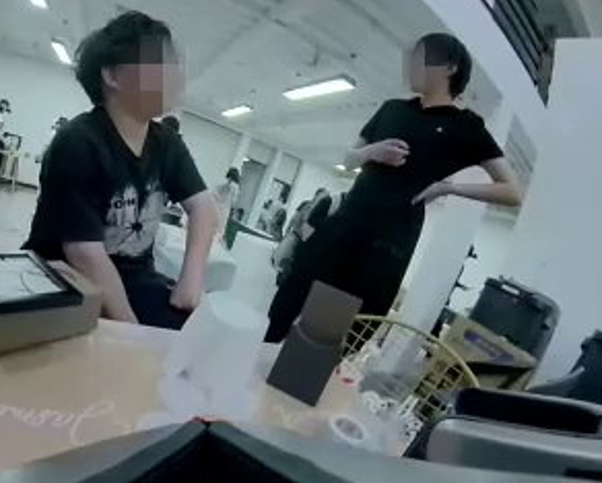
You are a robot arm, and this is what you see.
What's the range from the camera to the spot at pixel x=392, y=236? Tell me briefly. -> In this image, the depth of the spot at pixel x=392, y=236 is roughly 1063 millimeters.
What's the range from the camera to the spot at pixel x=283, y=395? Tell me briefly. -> In this image, the depth of the spot at pixel x=283, y=395 is roughly 413 millimeters.
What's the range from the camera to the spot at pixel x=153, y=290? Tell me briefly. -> In this image, the depth of the spot at pixel x=153, y=290 is roughly 755 millimeters.
